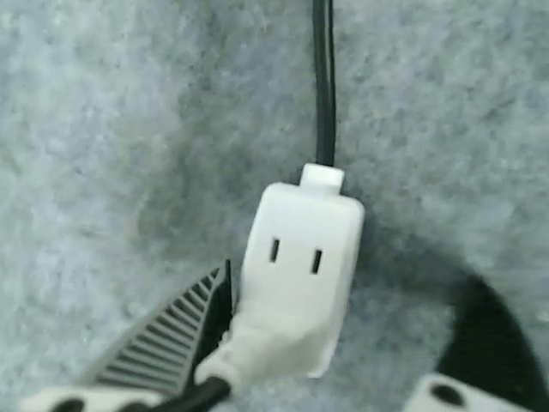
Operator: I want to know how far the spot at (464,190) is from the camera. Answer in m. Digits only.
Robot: 0.116
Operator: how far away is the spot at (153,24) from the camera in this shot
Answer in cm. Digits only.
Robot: 13.2
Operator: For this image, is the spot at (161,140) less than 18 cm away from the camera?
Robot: Yes
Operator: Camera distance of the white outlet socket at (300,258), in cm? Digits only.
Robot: 11.3
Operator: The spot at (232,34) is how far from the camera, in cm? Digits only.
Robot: 12.7
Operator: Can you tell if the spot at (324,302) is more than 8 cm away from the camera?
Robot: Yes
